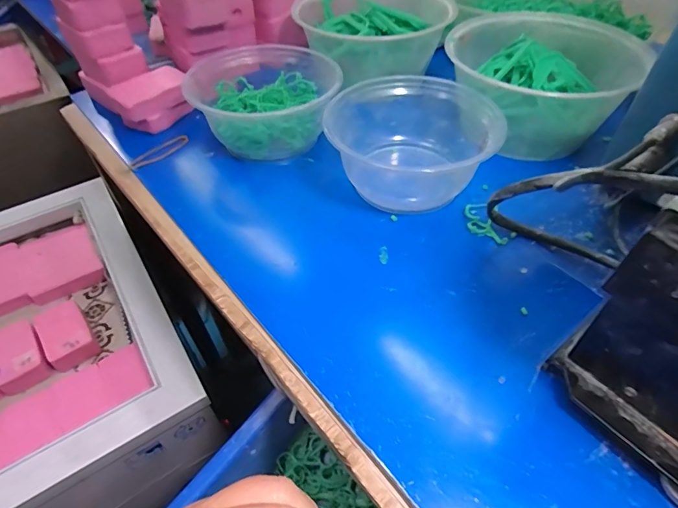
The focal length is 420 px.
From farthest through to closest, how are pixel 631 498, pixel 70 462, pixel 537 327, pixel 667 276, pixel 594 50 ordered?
pixel 594 50 → pixel 70 462 → pixel 537 327 → pixel 631 498 → pixel 667 276

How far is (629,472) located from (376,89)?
0.308 m

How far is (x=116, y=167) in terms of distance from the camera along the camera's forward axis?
39.1 centimetres

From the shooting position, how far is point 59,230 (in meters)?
0.585

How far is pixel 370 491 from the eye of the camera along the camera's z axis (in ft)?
0.686

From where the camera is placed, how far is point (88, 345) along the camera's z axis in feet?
1.520

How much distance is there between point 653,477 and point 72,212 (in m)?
0.663

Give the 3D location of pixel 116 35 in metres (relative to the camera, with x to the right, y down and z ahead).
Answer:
(-0.214, -0.211, 0.409)

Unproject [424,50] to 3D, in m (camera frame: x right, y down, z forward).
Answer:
(0.087, -0.206, 0.428)

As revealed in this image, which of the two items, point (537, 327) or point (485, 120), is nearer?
point (537, 327)

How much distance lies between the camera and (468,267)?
301mm

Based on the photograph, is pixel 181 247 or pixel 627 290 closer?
pixel 627 290

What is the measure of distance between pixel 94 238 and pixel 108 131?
0.173m

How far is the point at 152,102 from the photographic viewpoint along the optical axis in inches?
15.76

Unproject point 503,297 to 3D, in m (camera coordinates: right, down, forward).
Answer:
(0.110, 0.029, 0.284)

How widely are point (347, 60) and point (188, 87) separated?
15.9 cm

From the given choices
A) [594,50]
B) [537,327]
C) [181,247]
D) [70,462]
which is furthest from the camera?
[594,50]

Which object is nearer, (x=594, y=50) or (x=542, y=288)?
(x=542, y=288)

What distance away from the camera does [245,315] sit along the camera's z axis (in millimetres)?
278

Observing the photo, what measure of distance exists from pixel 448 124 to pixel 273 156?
0.520 ft

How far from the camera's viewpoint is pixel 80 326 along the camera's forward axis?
464 mm

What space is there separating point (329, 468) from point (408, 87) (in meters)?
0.318

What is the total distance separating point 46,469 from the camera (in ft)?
1.182
